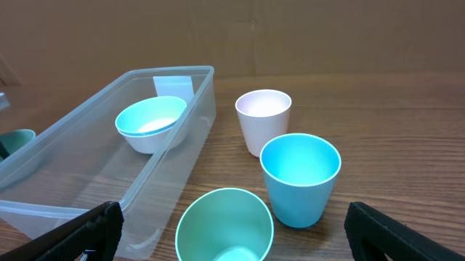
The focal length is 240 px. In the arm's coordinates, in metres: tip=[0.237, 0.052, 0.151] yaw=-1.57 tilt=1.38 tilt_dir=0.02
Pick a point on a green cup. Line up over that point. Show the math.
Green cup: pixel (225, 231)
Spot straight below the gripper: below the image
Offset right in the image ≈ -0.021 m
Offset up in the image ≈ 0.072 m
Image right, in the arm's axes = (cos(yaw), sin(yaw)) = (cos(-1.57), sin(-1.57)) = (0.001, -1.000)
Image up, in the arm's axes = (-sin(yaw), cos(yaw)) = (1.000, 0.001)
Move = offset right * image right + offset up * image up = -0.021 * (0.001, -1.000) + 0.072 * (1.000, 0.001) = (0.072, 0.021) m
Target = tip + move = (0.237, 0.052) + (0.072, 0.021) = (0.309, 0.073) m
Length of the move = sqrt(0.072^2 + 0.021^2) = 0.075 m
Lined up to begin with (within 0.02 m)? 0.075 >= 0.02, so no
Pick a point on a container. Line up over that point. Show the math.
Container: pixel (78, 169)
Spot straight below the gripper: below the image
Offset right in the image ≈ -0.247 m
Offset up in the image ≈ 0.191 m
Image right, in the arm's axes = (cos(yaw), sin(yaw)) = (cos(-1.57), sin(-1.57)) = (0.001, -1.000)
Image up, in the arm's axes = (-sin(yaw), cos(yaw)) = (1.000, 0.001)
Move = offset right * image right + offset up * image up = -0.247 * (0.001, -1.000) + 0.191 * (1.000, 0.001) = (0.191, 0.247) m
Target = tip + move = (0.237, 0.052) + (0.191, 0.247) = (0.428, 0.299) m
Length of the move = sqrt(0.191^2 + 0.247^2) = 0.312 m
Lined up to begin with (within 0.02 m)? 0.312 >= 0.02, so no
